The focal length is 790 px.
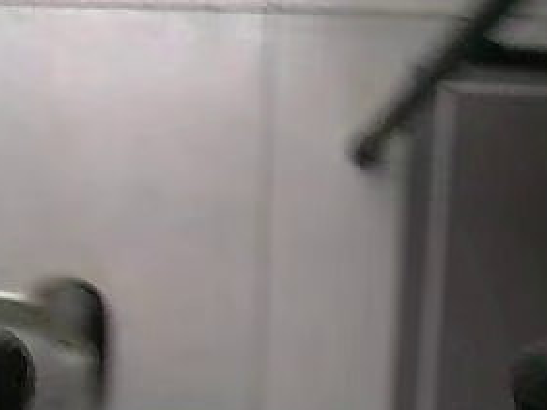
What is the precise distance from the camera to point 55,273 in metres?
0.589

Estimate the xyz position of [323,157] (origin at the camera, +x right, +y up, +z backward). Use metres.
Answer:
(0.037, 0.035, -0.605)

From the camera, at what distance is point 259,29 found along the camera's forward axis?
23.62 inches

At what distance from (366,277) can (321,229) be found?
0.168ft

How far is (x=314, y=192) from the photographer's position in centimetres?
60.5

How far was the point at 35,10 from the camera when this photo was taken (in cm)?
58.3

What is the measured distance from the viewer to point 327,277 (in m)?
0.608

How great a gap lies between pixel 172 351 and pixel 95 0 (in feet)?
0.884

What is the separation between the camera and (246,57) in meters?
0.600

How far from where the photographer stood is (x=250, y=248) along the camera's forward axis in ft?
1.977

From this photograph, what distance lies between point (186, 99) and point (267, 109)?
0.061 m

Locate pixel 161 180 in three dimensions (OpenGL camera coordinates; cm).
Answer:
(-8.6, 1.8, -59.6)

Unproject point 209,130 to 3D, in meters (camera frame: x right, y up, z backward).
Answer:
(-0.049, 0.055, -0.599)

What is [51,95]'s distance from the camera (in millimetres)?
587

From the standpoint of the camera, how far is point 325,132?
605 mm
